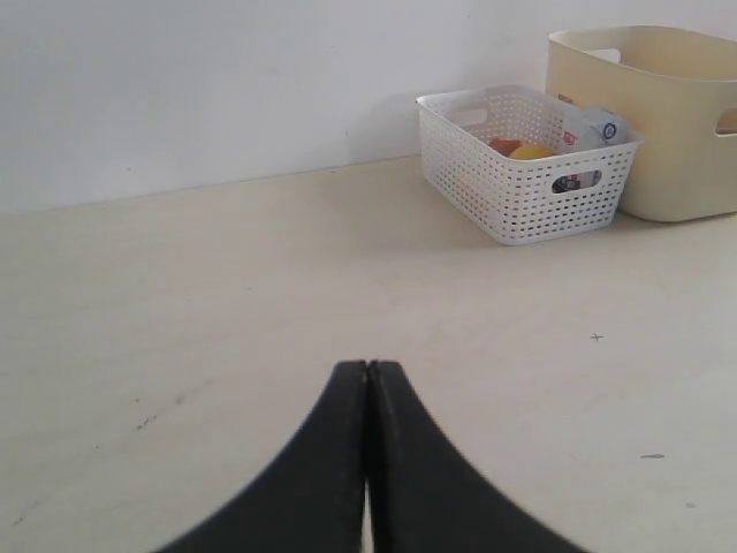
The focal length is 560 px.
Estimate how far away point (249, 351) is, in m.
0.421
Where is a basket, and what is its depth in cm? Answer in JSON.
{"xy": [504, 195], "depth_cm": 51.9}
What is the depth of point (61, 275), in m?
0.516
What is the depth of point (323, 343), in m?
0.426
